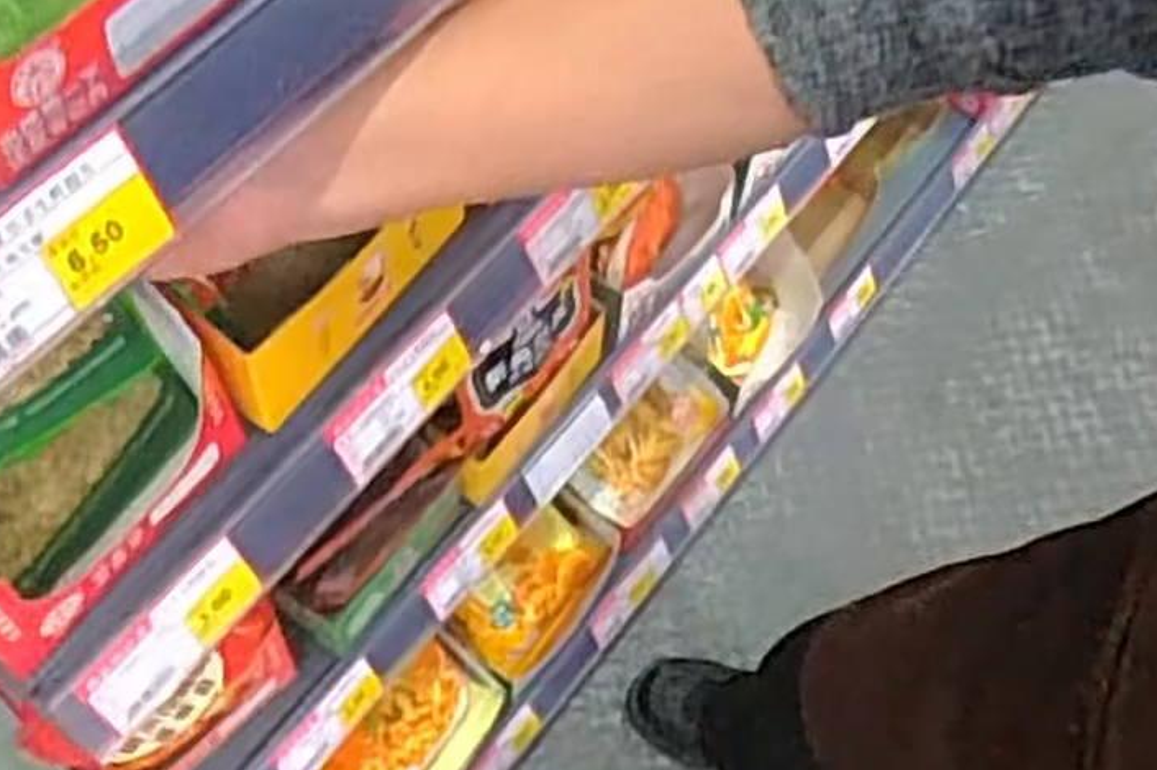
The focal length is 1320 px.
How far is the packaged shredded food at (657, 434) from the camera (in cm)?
117.3
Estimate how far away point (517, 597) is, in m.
1.077
